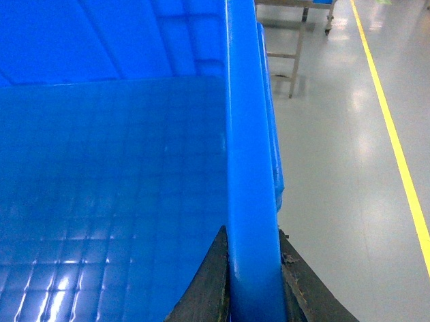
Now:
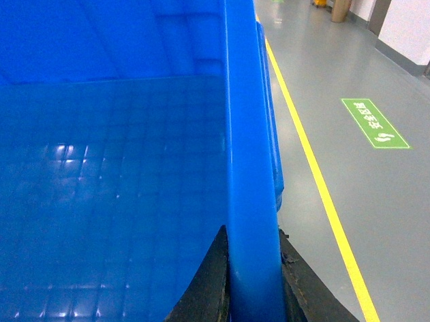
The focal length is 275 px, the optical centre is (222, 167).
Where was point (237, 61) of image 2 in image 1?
moved
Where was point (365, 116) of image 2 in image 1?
out of view
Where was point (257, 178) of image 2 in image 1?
moved
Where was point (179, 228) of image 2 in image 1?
moved
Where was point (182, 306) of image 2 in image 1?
on the gripper
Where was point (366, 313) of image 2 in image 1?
out of view
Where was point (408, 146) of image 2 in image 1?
out of view
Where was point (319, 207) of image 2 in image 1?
[413, 240]
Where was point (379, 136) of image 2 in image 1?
out of view
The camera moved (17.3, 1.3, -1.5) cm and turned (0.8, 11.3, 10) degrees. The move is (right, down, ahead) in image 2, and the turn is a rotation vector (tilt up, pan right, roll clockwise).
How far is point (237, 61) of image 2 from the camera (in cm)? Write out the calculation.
Match in image 1: it moved, so can't triangulate
Depth by eye: about 11.4 cm
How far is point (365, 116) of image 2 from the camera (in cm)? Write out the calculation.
Match in image 1: out of view, so can't triangulate
Depth by eye: about 222.8 cm
